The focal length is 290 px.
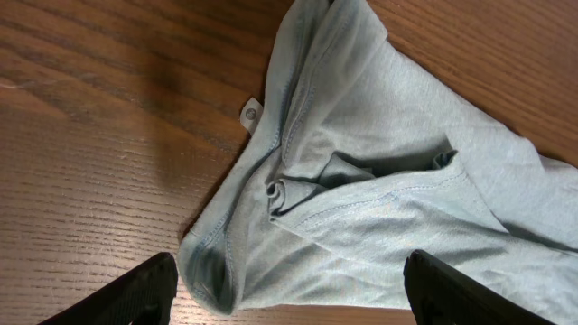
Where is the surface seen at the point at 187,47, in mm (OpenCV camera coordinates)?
(-55, -61, 154)

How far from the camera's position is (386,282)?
21.3cm

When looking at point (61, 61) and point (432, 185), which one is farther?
point (432, 185)

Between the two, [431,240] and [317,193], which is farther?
[431,240]

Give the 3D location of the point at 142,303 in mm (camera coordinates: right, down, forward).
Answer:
(-39, 37, 75)

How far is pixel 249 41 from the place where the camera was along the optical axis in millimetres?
163

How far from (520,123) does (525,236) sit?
0.100 m

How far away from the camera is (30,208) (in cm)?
14.2

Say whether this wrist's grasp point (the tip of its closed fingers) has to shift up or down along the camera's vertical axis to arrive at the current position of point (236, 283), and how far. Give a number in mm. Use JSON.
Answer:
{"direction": "down", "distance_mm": 38}

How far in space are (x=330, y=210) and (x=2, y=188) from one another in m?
0.167

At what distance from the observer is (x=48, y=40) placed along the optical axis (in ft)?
0.440

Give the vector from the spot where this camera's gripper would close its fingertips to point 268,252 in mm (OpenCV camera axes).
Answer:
(-13, 22, 89)

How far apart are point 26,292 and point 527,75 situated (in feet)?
1.201

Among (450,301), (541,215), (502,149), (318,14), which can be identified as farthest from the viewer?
(541,215)

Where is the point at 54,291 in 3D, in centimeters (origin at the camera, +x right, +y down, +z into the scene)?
(-12.3, 6.7, 15.1)

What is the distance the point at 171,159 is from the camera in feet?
0.523

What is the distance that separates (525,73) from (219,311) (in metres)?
0.291

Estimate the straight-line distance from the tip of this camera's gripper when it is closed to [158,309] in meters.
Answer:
0.040

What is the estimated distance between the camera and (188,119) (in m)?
0.159

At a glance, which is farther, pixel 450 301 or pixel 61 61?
pixel 61 61

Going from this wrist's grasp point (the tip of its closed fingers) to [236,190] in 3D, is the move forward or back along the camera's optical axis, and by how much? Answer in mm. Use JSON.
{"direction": "forward", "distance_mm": 77}

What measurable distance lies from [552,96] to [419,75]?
0.154m

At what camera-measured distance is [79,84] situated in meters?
0.140

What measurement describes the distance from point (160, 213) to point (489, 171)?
23.4cm

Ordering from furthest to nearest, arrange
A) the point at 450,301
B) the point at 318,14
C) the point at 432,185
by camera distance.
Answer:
the point at 432,185 > the point at 318,14 > the point at 450,301

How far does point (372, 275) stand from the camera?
20.9 centimetres

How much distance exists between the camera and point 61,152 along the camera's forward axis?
142 mm
